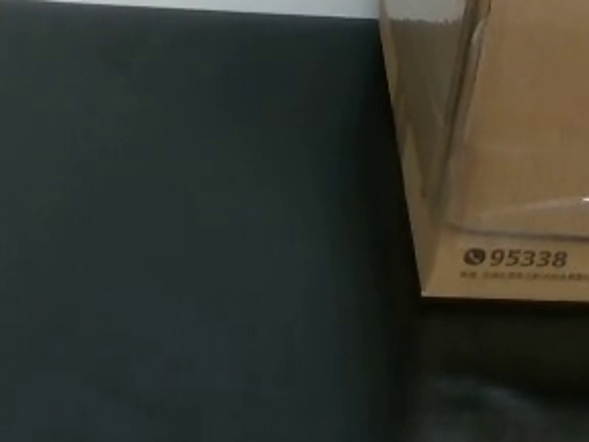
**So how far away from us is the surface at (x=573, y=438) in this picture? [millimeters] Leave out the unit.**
443

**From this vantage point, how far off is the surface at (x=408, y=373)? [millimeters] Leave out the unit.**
461

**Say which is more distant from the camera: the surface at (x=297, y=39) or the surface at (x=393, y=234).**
surface at (x=297, y=39)

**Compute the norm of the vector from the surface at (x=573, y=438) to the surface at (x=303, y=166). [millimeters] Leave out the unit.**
181

